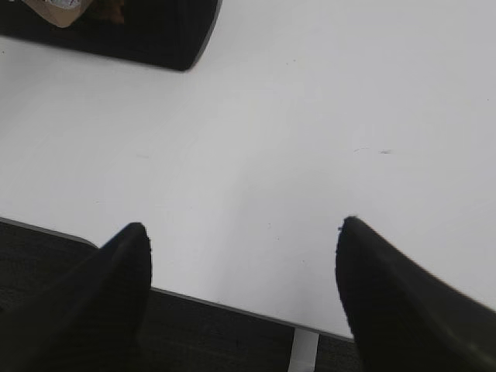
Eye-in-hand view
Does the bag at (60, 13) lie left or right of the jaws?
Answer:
left
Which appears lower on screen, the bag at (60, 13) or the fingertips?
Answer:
The fingertips.
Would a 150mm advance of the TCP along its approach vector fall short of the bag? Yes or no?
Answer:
Yes.
